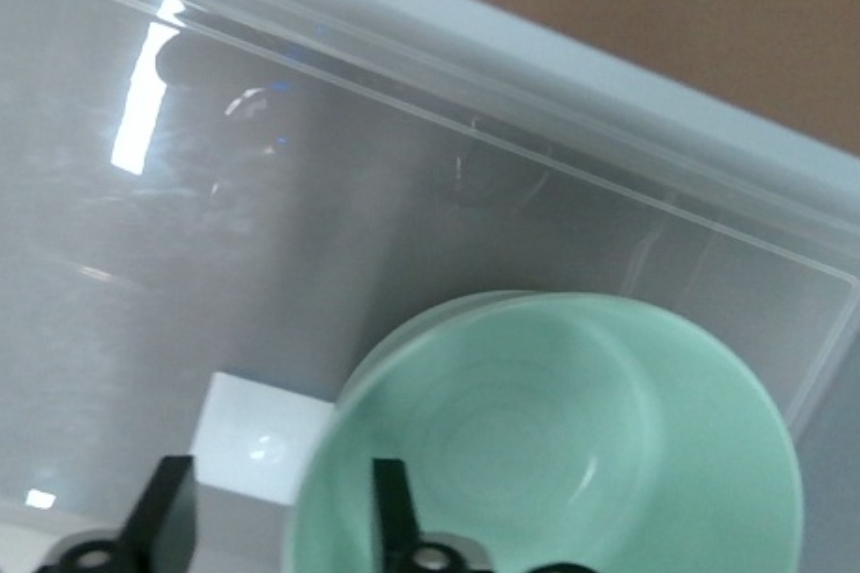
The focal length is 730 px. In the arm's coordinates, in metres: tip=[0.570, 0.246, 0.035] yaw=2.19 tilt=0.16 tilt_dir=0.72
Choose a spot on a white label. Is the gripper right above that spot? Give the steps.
White label: at (257, 440)
Going straight down, the gripper lands at: (289, 402)
Gap right in the picture ≈ -0.009 m
Gap up in the picture ≈ -0.012 m
Picture right, in the arm's axes = (cos(yaw), sin(yaw)) = (cos(2.19), sin(2.19)) = (-0.580, 0.814)
Picture up, in the arm's axes = (-sin(yaw), cos(yaw)) = (-0.814, -0.580)
Move = gap right · picture right + gap up · picture up = -0.009 · (-0.580, 0.814) + (-0.012) · (-0.814, -0.580) = (0.015, 0.000) m
Target = tip + move = (0.570, 0.246) + (0.015, 0.000) = (0.585, 0.246) m
Distance to move = √(0.015² + 0.000²) = 0.015 m
Lined up (within 0.02 m)? 0.015 < 0.02, so yes
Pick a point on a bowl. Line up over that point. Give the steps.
Bowl: at (566, 461)
Going straight down, the gripper lands at: (289, 402)
Gap right in the picture ≈ 0.083 m
Gap up in the picture ≈ -0.025 m
Picture right, in the arm's axes = (cos(yaw), sin(yaw)) = (cos(2.19), sin(2.19)) = (-0.580, 0.814)
Picture up, in the arm's axes = (-sin(yaw), cos(yaw)) = (-0.814, -0.580)
Move = gap right · picture right + gap up · picture up = 0.083 · (-0.580, 0.814) + (-0.025) · (-0.814, -0.580) = (-0.028, 0.082) m
Target = tip + move = (0.570, 0.246) + (-0.028, 0.082) = (0.542, 0.328) m
Distance to move = √((-0.028)² + 0.082²) = 0.087 m
Lined up before moving (within 0.02 m)? 0.087 ≥ 0.02, so no
